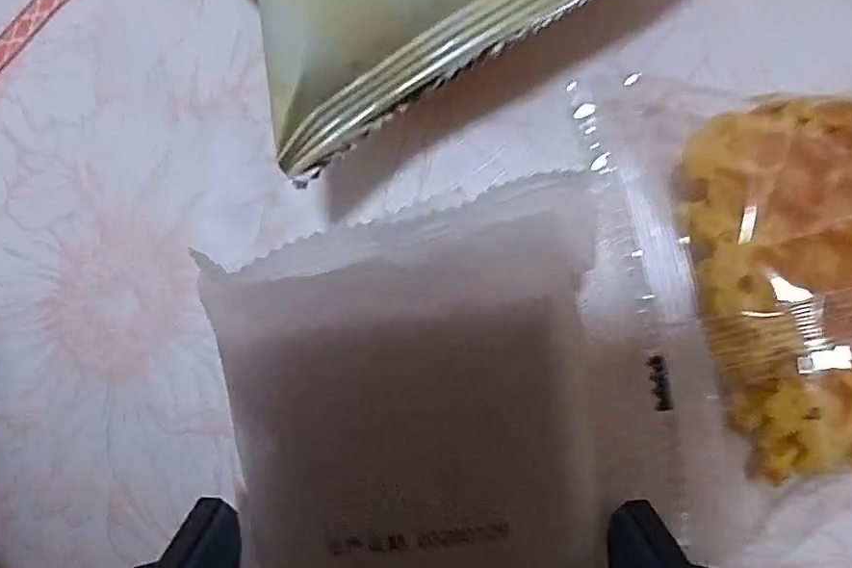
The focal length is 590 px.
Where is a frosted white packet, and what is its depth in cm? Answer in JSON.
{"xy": [405, 364], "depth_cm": 11.2}
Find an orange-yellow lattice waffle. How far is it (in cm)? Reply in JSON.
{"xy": [839, 243], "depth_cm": 9.2}
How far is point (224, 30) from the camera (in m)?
0.125
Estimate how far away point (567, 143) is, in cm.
11.2
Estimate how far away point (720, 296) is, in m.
0.100
